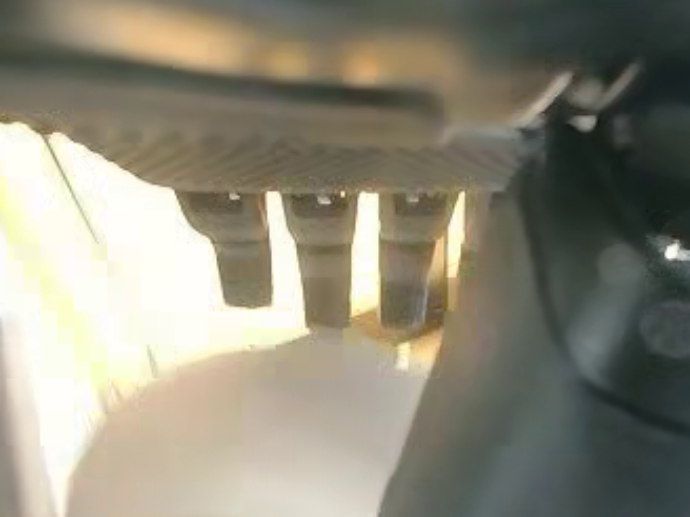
> What depth would a depth sensor at the camera report for the surface at [447, 28] in cm? Tell me briefly.
Depth: 5.5 centimeters.
> What depth would a depth sensor at the camera report for the surface at [306, 162] in cm? Tell me briefly.
Depth: 8.4 centimeters.
> What depth would a depth sensor at the camera report for the surface at [459, 398] in cm? Tell me briefly.
Depth: 6.3 centimeters.
> What depth would a depth sensor at the camera report for the surface at [371, 360] in cm? Tell me briefly.
Depth: 15.2 centimeters.
> What depth would a depth sensor at the camera report for the surface at [11, 421] in cm? Tell me briefly.
Depth: 44.7 centimeters.
